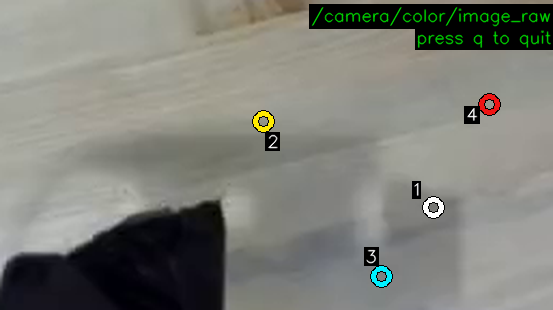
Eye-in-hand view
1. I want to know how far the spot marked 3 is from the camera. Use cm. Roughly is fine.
50 cm
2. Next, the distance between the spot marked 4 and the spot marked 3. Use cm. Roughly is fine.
13 cm
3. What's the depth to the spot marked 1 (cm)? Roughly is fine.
51 cm
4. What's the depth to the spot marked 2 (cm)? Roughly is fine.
50 cm
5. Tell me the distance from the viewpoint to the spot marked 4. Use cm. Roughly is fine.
51 cm
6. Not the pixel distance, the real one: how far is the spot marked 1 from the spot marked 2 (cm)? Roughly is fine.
12 cm
